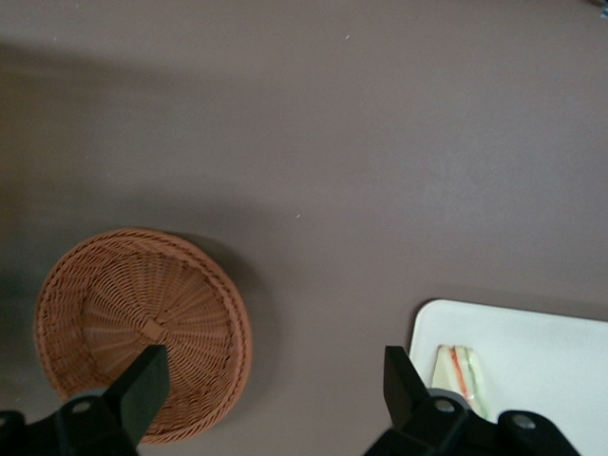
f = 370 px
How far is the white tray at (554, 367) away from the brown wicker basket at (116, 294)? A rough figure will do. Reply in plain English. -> That's roughly 61 cm.
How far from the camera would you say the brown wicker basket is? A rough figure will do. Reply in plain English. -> That's 51 cm.
